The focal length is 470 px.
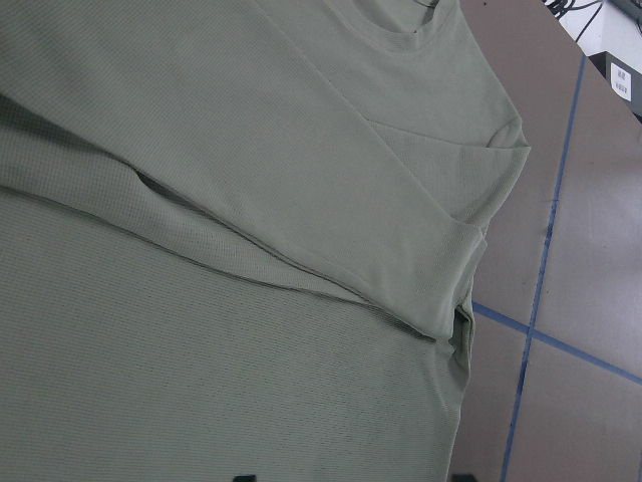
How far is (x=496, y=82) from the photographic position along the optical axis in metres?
0.53

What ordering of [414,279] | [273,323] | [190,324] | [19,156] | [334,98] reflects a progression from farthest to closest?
[414,279] > [334,98] > [273,323] > [190,324] > [19,156]

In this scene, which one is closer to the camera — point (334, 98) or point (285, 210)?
point (285, 210)

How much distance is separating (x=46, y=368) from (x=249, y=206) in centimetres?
16.2

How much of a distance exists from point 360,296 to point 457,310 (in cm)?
12.8

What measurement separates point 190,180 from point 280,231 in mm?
78

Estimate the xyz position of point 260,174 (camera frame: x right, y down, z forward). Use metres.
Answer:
(-0.046, -0.052, 0.348)

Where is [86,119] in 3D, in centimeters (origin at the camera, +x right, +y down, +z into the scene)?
(-13.8, -7.3, 27.3)

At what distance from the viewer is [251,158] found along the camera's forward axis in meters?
0.34

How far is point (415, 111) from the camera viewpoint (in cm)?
45.1

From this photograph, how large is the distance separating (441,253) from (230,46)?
269 millimetres

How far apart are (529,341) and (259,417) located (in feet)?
1.21

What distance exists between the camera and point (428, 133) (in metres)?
0.46

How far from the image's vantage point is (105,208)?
283mm

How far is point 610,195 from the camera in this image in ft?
2.30

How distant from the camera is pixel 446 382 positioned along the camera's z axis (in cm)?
47.4

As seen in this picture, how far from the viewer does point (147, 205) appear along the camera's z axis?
29.3cm

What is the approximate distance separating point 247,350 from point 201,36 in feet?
0.74

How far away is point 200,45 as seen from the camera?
0.32 metres

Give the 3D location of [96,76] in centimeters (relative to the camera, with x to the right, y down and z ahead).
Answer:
(-13.6, -10.1, 28.1)

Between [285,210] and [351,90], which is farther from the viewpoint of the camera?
[351,90]

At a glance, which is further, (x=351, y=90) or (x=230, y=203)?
(x=351, y=90)

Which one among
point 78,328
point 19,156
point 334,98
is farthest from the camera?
point 334,98
